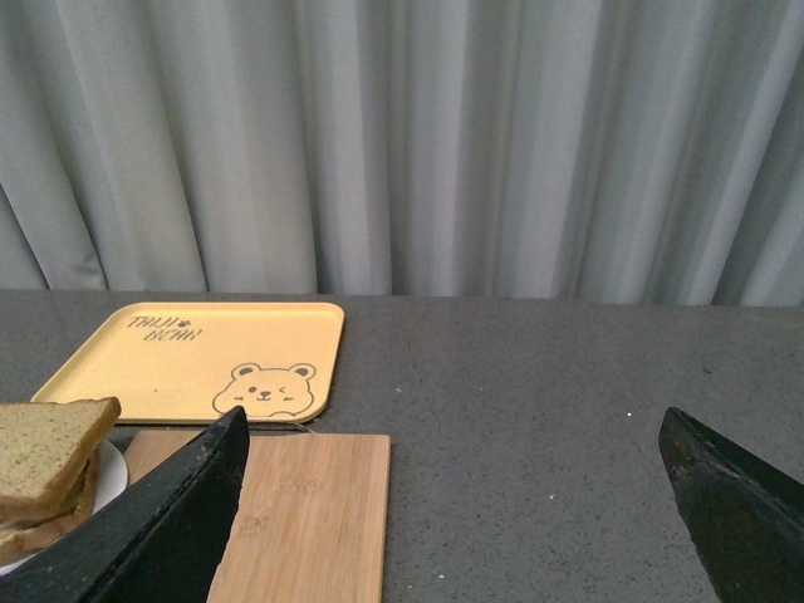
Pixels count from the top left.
(1) Quick one: lateral offset from the jaws to the sandwich at (44,459)? Use cm. Format: JSON Use signs: + is left.
Solution: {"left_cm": 26.7}
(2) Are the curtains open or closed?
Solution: Closed
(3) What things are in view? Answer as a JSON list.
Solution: ["yellow tray", "wooden board", "sandwich", "white plate", "grey curtain", "dark grey surface", "black gripper fingers"]
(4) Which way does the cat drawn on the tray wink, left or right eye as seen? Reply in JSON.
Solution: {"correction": "The drawing is a bear, not a cat", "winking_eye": "right as seen"}
